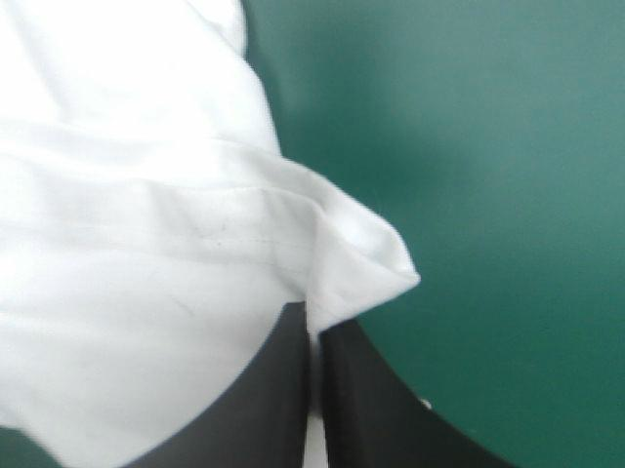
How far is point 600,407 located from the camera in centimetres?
19.3

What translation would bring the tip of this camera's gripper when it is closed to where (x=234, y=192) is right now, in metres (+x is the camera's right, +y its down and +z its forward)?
(-0.025, -0.038, 0.025)

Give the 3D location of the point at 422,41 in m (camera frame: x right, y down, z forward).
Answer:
(0.033, -0.050, 0.143)

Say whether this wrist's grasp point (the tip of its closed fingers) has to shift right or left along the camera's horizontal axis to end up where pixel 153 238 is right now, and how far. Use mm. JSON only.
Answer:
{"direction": "left", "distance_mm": 52}

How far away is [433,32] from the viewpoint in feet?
0.464

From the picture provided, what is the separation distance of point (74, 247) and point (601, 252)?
0.178 metres

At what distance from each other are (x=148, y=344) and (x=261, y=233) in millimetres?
58

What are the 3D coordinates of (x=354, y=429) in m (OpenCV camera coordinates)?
(0.006, 0.031, 0.069)

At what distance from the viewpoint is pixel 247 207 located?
5.84 inches

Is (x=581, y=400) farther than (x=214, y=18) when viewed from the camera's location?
Yes

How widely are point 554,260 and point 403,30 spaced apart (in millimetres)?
97

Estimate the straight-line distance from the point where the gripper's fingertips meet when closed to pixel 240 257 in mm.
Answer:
43

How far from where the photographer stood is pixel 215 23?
5.30 inches

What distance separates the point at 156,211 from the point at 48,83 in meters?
0.047

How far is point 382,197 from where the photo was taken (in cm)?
16.6

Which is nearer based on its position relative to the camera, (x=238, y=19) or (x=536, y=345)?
(x=238, y=19)

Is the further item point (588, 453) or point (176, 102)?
point (588, 453)

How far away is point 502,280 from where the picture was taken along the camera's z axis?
0.578ft

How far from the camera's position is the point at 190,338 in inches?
6.45

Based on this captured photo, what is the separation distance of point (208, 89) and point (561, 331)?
0.502 feet

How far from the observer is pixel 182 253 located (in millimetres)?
156

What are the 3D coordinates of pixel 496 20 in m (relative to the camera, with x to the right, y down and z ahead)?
(0.053, -0.055, 0.139)

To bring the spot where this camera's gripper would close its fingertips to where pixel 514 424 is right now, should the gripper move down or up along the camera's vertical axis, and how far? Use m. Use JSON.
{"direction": "down", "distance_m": 0.055}

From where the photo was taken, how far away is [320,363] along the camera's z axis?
0.351ft

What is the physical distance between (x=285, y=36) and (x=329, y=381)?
3.91 inches
